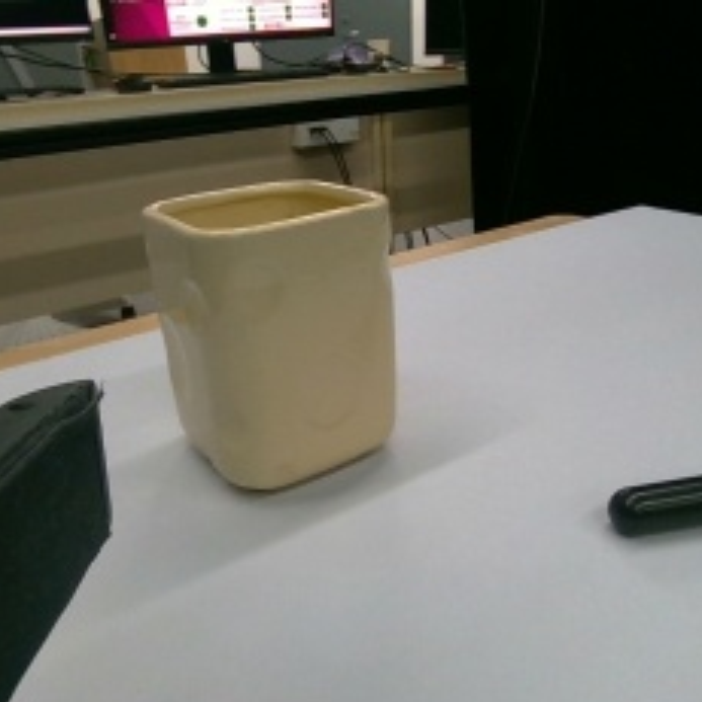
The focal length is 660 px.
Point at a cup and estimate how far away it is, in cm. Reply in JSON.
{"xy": [265, 250], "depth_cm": 22.4}
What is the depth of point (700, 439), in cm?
28.6
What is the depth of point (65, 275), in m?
1.418
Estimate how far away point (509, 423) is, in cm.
30.9
